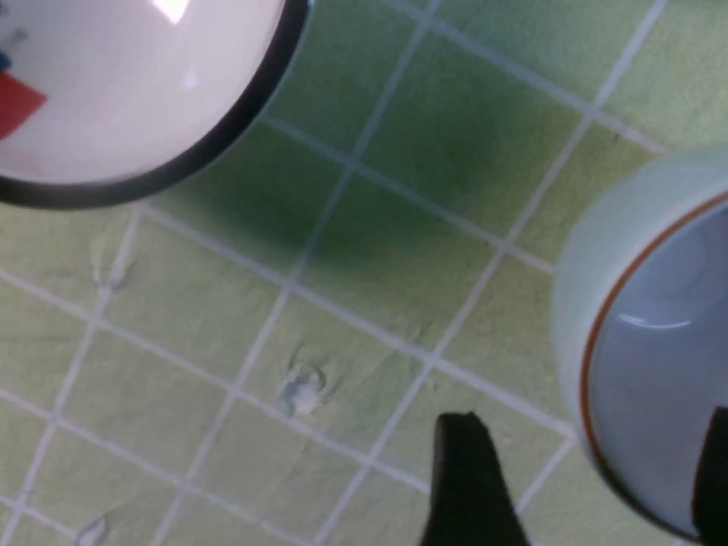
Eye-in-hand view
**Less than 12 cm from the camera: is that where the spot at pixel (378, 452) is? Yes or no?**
no

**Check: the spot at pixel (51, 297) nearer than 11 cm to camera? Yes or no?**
no

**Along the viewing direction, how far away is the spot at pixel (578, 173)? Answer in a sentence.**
Seen from the camera, the spot at pixel (578, 173) lies at a depth of 18.2 cm.

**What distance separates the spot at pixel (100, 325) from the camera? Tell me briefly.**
The depth of the spot at pixel (100, 325) is 21.0 cm.

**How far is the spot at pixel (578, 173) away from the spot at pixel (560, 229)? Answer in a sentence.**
Going straight from the spot at pixel (578, 173) to the spot at pixel (560, 229) covers 1.5 cm.

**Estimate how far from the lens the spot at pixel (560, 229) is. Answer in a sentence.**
By my estimate, the spot at pixel (560, 229) is 18.7 cm from the camera.

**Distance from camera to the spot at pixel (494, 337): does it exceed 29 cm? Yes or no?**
no

